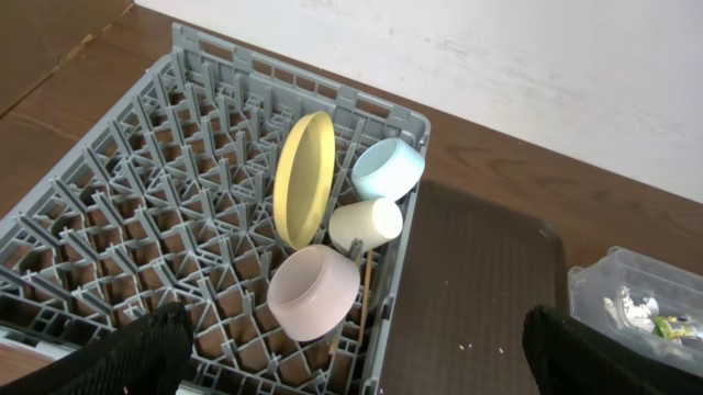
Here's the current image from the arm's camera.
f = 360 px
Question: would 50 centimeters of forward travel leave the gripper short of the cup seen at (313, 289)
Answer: nope

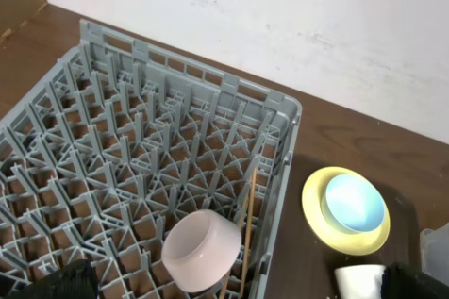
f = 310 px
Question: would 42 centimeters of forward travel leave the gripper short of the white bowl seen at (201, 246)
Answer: nope

